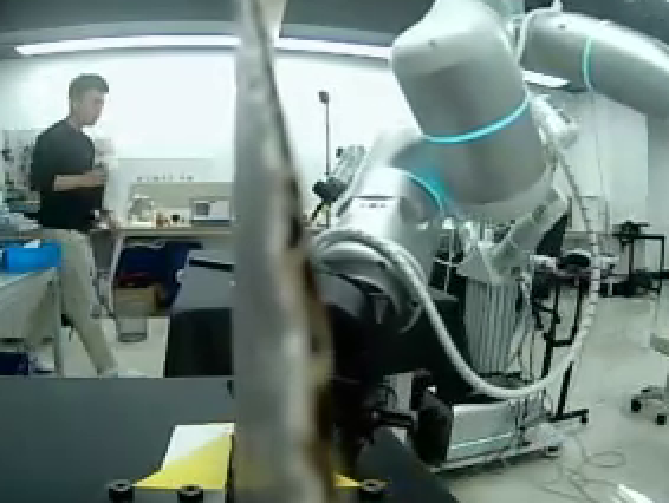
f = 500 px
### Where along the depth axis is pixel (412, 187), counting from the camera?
Depth: 0.444 metres.

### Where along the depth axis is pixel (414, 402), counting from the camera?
Depth: 1.701 metres.

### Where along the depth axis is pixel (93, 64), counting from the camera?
Depth: 4.107 metres.

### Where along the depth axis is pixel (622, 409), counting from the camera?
Depth: 2.185 metres.

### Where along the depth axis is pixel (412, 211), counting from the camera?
Depth: 0.431 metres.

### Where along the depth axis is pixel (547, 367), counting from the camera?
Depth: 1.999 metres.

